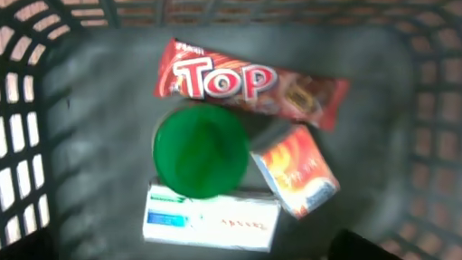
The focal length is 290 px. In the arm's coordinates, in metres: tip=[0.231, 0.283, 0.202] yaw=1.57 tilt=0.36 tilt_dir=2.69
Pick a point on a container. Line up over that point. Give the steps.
Container: at (201, 151)
Spot straight below the gripper: (163, 169)
Offset right in the picture ~ 0.025 m
Offset up in the picture ~ 0.013 m
Picture right, in the arm's axes = (cos(yaw), sin(yaw)) = (cos(1.57), sin(1.57)) = (0.001, 1.000)
Picture up, in the arm's axes = (-sin(yaw), cos(yaw)) = (-1.000, 0.001)
Move = offset right * picture right + offset up * picture up = 0.025 * (0.001, 1.000) + 0.013 * (-1.000, 0.001) = (-0.013, 0.025) m
Goal = tip + move = (0.231, 0.283) + (-0.013, 0.025) = (0.218, 0.308) m
Length of the move = sqrt((-0.013)**2 + 0.025**2) = 0.028 m
Lined up to begin with (within 0.02 m)? 0.028 >= 0.02, so no
